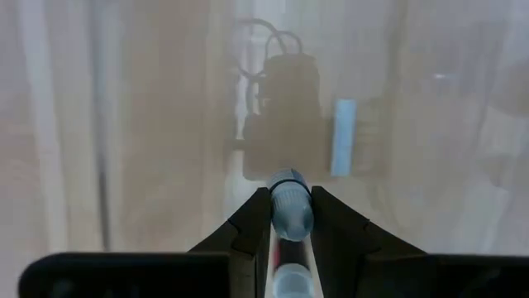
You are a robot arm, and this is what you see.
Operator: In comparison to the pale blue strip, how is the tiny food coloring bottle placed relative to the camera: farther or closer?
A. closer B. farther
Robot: A.
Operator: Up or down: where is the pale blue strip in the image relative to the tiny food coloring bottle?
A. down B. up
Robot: B.
